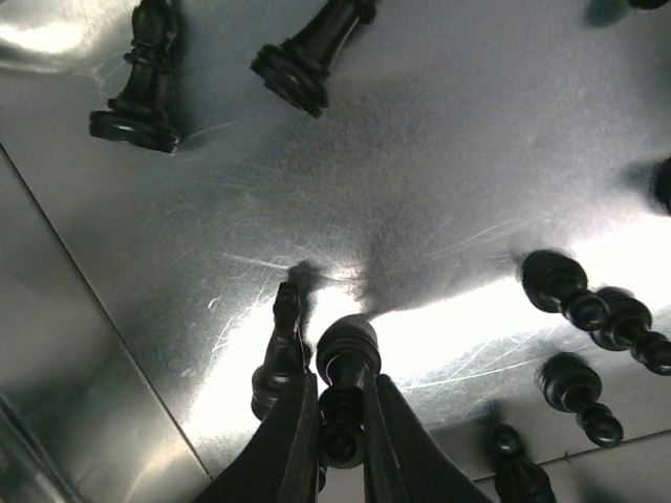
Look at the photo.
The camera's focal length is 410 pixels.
1. Checking: how far is the spot at (x=499, y=318) from my camera right now?
1) 11.6 cm
2) 7.4 cm
1)
2. Checking: how far is the spot at (x=256, y=423) from my camera right now?
1) 1.4 cm
2) 6.3 cm
3) 13.3 cm
4) 3.0 cm
3)
3. Checking: how far is the spot at (x=560, y=351) from my camera right now?
1) 1.9 cm
2) 3.5 cm
3) 6.4 cm
4) 11.7 cm
4)
4. Checking: how far is the spot at (x=520, y=330) from my camera right now?
1) 104.5 cm
2) 11.6 cm
3) 50.3 cm
4) 24.2 cm
2)
